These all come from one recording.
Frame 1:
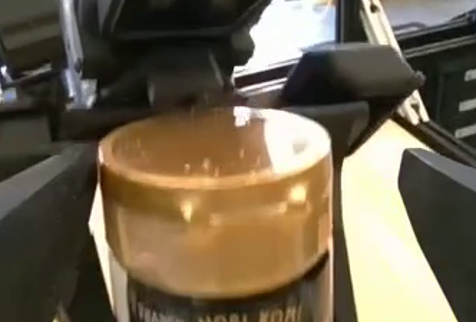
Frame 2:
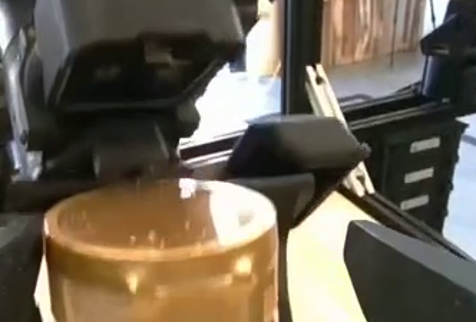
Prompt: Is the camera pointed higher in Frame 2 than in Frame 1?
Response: Yes.

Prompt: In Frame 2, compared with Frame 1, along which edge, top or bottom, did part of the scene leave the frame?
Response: Bottom.

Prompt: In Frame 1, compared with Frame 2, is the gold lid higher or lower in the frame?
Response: Higher.

